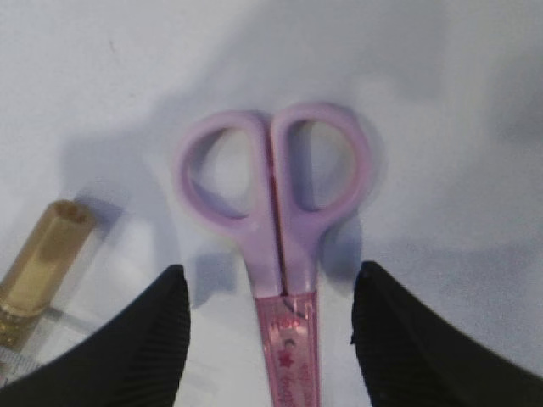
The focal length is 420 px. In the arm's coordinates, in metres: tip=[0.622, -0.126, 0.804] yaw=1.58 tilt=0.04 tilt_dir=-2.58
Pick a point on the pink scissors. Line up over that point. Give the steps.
Pink scissors: pixel (284, 254)
Where the gripper would land: (269, 275)
Gap right in the image ~ 0.004 m
Gap up in the image ~ 0.007 m
Image right, in the arm's axes = (cos(yaw), sin(yaw)) = (cos(1.58), sin(1.58)) = (-0.009, 1.000)
Image up, in the arm's axes = (-sin(yaw), cos(yaw)) = (-1.000, -0.009)
Move = gap right * image right + gap up * image up = 0.004 * (-0.009, 1.000) + 0.007 * (-1.000, -0.009) = (-0.007, 0.004) m
Goal = tip + move = (0.622, -0.126) + (-0.007, 0.004) = (0.615, -0.122) m
Distance to move = sqrt((-0.007)**2 + 0.004**2) = 0.008 m
Lined up to begin with (within 0.02 m)? 0.008 < 0.02, so yes
